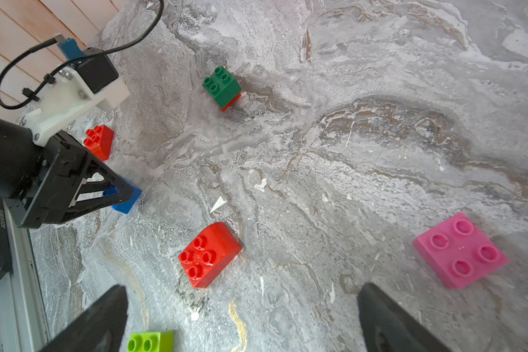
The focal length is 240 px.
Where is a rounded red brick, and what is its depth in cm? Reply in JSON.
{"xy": [209, 254], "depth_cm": 21.1}
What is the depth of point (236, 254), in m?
0.225
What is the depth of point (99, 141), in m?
0.354
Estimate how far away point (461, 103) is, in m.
0.205
